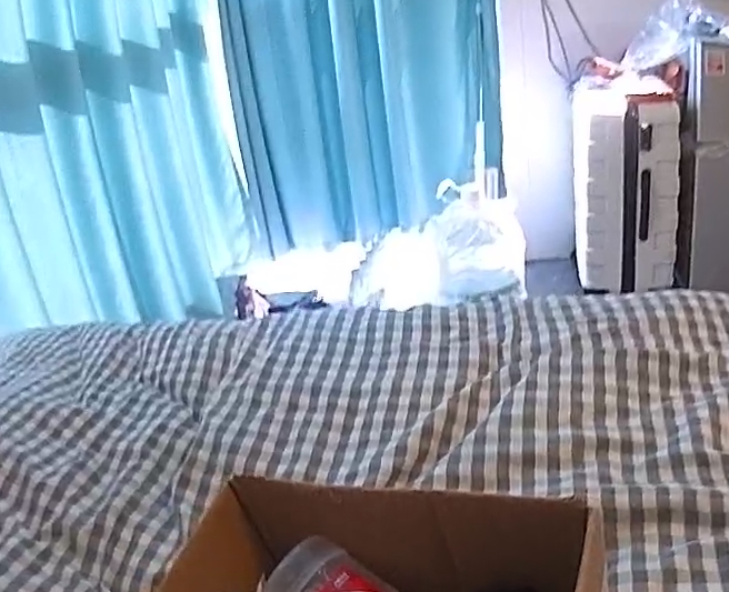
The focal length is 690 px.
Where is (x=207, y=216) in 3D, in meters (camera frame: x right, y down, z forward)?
(-0.508, -0.264, 2.159)

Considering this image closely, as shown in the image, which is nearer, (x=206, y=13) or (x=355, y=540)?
(x=355, y=540)

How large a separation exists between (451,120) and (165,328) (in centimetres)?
173.2

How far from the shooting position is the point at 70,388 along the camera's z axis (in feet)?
2.259

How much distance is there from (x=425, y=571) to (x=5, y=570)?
0.319 m

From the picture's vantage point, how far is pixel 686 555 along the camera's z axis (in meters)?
0.374

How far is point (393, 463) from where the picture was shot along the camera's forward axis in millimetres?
512

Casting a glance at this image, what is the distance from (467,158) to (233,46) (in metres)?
0.913

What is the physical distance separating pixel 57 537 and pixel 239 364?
0.859ft

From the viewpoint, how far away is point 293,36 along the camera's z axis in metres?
2.242

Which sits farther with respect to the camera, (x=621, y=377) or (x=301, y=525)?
(x=621, y=377)

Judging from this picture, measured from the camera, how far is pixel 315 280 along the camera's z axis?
2.341 meters

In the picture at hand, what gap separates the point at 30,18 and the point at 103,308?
71.1cm

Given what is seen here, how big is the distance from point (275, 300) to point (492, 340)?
1623 millimetres

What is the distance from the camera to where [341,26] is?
86.96 inches

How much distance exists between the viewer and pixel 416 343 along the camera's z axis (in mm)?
654

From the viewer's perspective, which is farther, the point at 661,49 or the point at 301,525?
the point at 661,49

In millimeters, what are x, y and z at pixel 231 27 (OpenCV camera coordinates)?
(-487, -923, 2207)

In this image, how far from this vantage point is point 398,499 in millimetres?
353

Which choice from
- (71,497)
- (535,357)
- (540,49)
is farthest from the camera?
(540,49)

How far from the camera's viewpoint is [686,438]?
458 mm

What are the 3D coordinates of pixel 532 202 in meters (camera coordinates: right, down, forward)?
(0.567, -0.330, 2.307)

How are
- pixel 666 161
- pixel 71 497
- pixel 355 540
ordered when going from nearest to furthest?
1. pixel 355 540
2. pixel 71 497
3. pixel 666 161
